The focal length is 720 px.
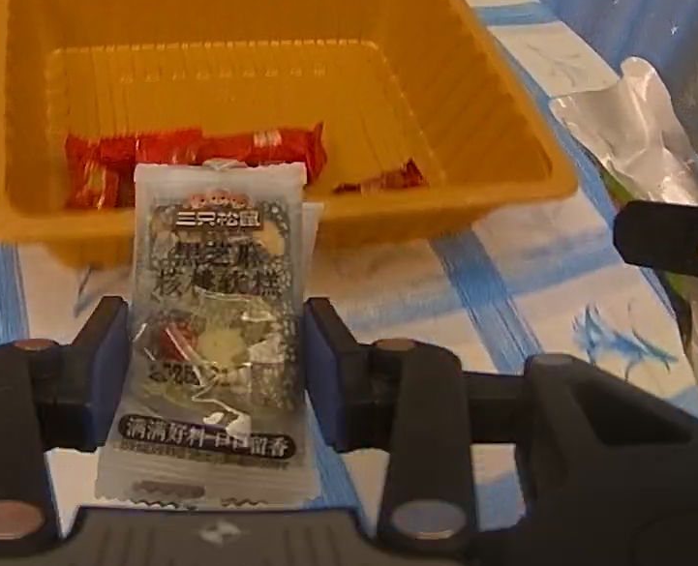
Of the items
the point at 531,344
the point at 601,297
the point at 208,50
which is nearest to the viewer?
the point at 531,344

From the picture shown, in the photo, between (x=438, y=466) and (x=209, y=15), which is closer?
(x=438, y=466)

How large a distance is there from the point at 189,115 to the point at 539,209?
0.209 meters

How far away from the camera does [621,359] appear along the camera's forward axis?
35.9 centimetres

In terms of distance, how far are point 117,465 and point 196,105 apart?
0.287 meters

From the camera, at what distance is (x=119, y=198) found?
319mm

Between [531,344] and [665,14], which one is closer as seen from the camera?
[531,344]

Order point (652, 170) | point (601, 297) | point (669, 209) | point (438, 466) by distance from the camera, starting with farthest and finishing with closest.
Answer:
1. point (601, 297)
2. point (652, 170)
3. point (669, 209)
4. point (438, 466)

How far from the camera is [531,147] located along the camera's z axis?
353mm

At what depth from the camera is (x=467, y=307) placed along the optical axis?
1.174 feet

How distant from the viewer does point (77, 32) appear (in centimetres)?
38.2

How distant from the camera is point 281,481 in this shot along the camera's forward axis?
145 millimetres

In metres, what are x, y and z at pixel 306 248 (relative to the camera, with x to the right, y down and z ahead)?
(-0.009, -0.008, 0.161)

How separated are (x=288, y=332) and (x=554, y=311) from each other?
0.823ft

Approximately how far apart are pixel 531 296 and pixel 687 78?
0.984 meters

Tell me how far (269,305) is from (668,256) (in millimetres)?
111

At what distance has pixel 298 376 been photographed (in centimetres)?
14.6

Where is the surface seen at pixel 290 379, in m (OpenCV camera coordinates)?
(-0.011, 0.020, 0.146)

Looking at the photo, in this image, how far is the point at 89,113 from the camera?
0.364m

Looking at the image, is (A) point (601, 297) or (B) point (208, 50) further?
(B) point (208, 50)

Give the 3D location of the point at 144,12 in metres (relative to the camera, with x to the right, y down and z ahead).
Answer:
(-0.118, -0.158, 0.389)

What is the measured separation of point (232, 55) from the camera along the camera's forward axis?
1.378 feet

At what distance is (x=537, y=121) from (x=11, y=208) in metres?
0.256
